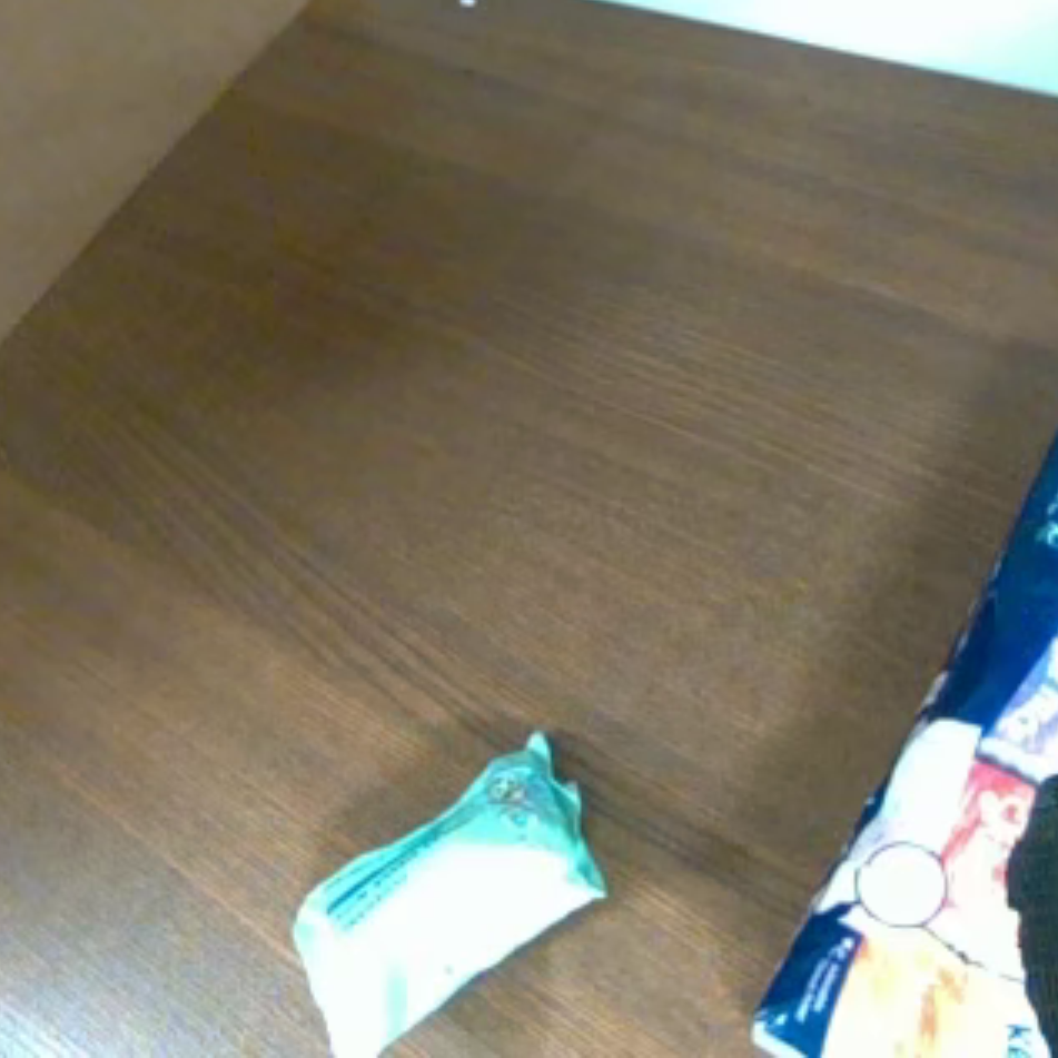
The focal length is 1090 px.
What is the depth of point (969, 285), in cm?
49.5
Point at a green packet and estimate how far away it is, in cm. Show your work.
Position in the image: (445, 896)
Edges: (316, 990), (578, 806)
Size in the image = √((578 - 316)² + (990 - 806)²) = 320 px
Actual size ≈ 11.2 cm
Distance = focal length · actual size / size in the image = 1090 · 11.2 / 320 = 38.1 cm
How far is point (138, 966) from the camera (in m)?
0.427
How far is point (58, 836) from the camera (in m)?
0.464
